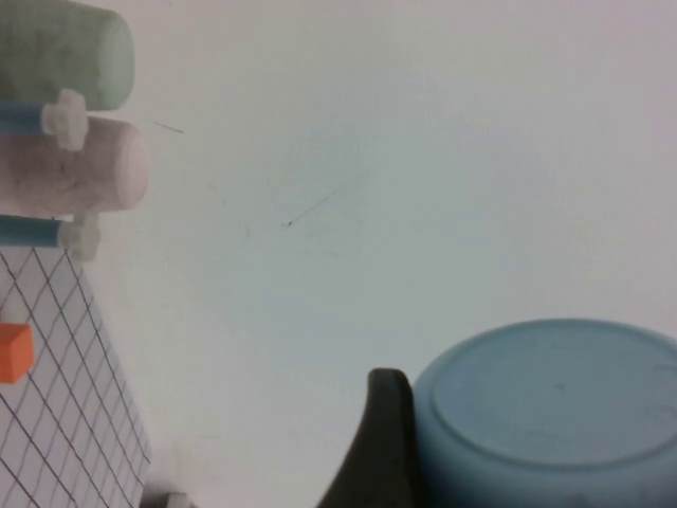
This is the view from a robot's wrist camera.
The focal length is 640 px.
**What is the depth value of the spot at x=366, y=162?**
57.9cm

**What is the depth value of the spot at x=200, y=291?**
67.5cm

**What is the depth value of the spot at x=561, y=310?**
66.1cm

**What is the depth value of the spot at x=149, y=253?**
65.2cm

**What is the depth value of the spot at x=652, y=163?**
56.7cm

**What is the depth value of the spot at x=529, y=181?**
58.2cm

